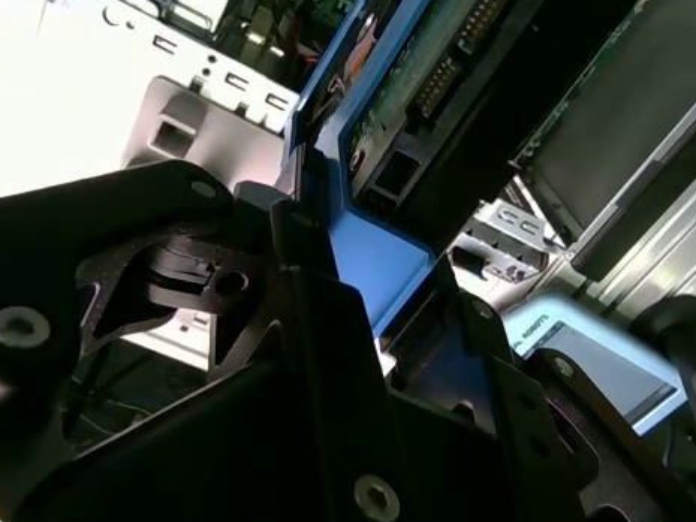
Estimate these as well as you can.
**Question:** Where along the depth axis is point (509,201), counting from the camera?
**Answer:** The depth of point (509,201) is 33.5 centimeters.

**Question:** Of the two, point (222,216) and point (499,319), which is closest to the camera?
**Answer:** Weighing point (222,216) against point (499,319) for camera distance, the nearer is point (222,216).

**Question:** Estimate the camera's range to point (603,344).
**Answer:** Measured from the camera, point (603,344) is 57.2 centimeters away.

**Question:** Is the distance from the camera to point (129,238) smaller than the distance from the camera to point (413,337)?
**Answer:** yes

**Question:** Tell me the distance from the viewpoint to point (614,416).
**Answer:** Measured from the camera, point (614,416) is 11.6 centimeters away.

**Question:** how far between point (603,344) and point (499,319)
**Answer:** In the real scene, point (603,344) and point (499,319) are separated by 49.3 centimeters, point to point.

